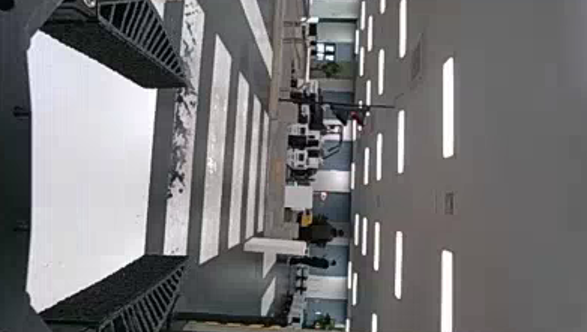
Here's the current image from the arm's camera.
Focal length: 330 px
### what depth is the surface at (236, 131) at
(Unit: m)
4.134 metres

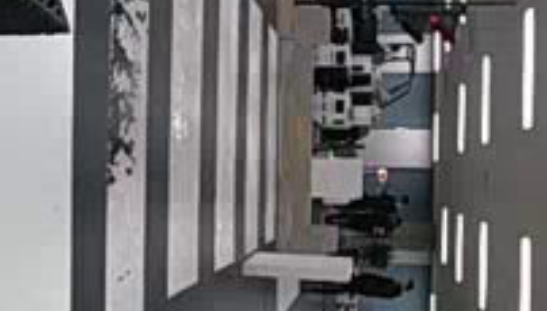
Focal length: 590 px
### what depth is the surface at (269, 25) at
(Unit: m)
6.026 metres

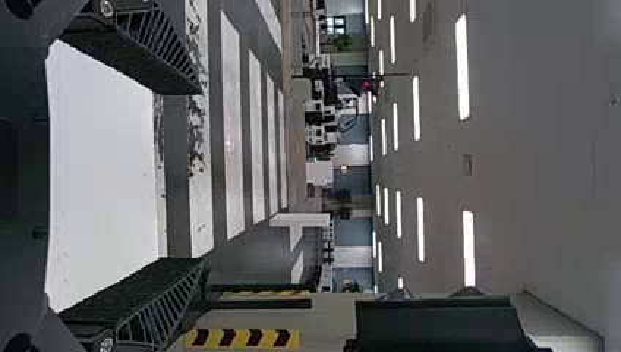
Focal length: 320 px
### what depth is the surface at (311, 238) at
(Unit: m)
10.767 metres

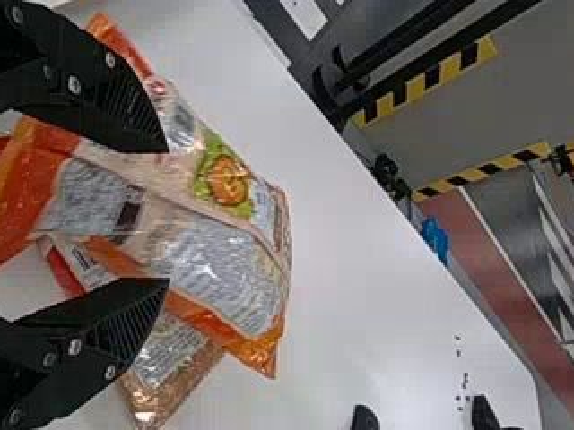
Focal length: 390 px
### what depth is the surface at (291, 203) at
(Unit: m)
0.485 metres

